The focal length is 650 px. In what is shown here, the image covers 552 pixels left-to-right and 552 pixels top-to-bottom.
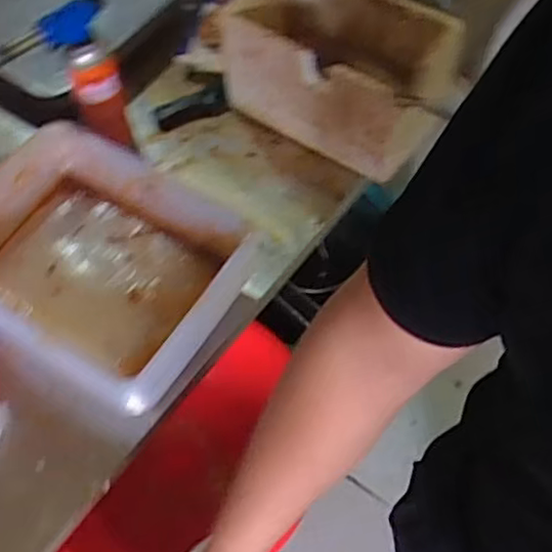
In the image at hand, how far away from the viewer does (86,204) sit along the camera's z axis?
83.1 cm

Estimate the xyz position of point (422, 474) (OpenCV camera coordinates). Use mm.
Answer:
(146, 198, 664)

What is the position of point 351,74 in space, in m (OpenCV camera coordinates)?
(0.092, -0.245, 0.787)

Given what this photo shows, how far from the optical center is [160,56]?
107.8 centimetres

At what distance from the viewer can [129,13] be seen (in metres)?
1.145

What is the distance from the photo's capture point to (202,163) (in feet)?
3.139

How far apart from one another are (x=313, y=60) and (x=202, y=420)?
822 mm

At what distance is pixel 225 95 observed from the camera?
1.031 m

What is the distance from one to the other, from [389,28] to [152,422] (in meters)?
0.616

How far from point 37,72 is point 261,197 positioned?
15.91 inches

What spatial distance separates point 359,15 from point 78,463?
68.3 cm

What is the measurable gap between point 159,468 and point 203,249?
697mm

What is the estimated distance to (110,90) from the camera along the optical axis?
904mm

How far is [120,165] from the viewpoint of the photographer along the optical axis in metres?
0.871

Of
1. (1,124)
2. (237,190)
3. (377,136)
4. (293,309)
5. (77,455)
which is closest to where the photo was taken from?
(77,455)

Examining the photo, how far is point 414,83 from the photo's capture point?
0.819m

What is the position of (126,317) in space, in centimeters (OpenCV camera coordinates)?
(-18.4, 5.2, 79.9)

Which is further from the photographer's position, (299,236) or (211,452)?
(211,452)

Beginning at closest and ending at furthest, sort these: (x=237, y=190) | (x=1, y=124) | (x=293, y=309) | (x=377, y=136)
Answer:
(x=377, y=136) → (x=237, y=190) → (x=1, y=124) → (x=293, y=309)

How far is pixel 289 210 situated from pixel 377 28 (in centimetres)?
28.2

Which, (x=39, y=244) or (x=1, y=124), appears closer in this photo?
(x=39, y=244)

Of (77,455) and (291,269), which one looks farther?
(291,269)

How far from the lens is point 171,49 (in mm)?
1089
